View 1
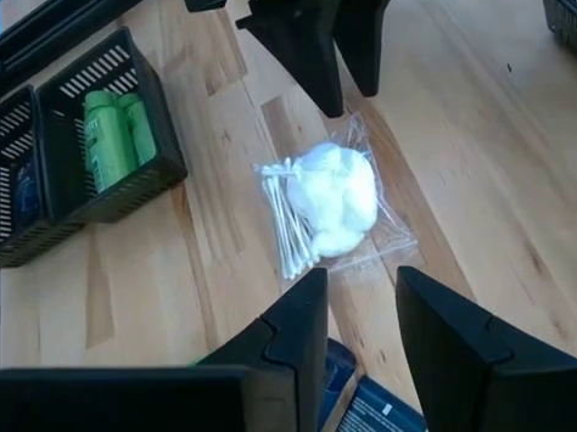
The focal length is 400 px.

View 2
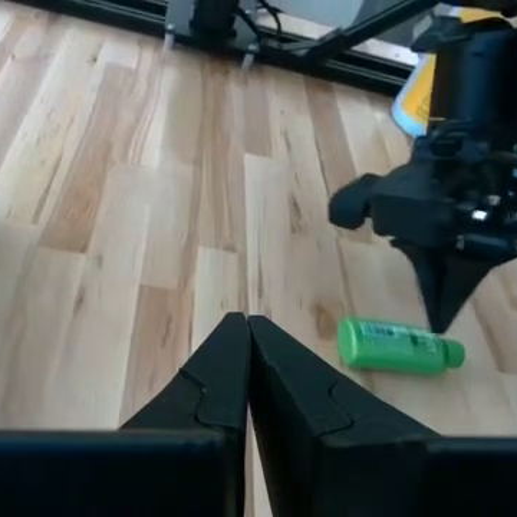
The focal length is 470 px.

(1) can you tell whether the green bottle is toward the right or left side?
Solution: right
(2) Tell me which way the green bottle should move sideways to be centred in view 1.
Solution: right
